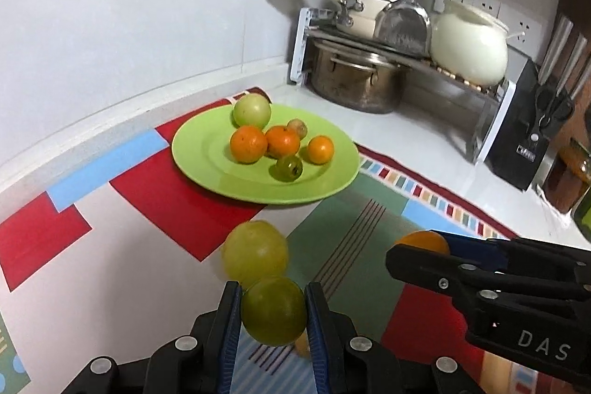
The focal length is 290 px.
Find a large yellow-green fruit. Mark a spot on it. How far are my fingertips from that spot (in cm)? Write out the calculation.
Where the fingertips would meet: pixel (272, 291), depth ~ 13.1 cm
Large yellow-green fruit: pixel (255, 254), depth ~ 18.4 cm
Ahead = object depth - fingertip depth = 18.4 - 13.1 = 5.3 cm
Right of the fingertips ~ -1.1 cm
Down from the fingertips ~ -1.1 cm
Total distance = sqrt(ahead**2 + right**2 + down**2) = sqrt(5.3**2 + (-1.1)**2 + (-1.1)**2) = 5.5 cm
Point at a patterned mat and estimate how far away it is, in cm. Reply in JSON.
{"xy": [57, 226], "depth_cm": 22.2}
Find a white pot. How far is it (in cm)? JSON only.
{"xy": [469, 46], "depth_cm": 31.0}
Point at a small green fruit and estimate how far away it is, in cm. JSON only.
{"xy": [273, 310], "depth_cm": 10.6}
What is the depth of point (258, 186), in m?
0.279
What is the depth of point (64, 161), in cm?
25.0
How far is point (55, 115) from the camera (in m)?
0.228
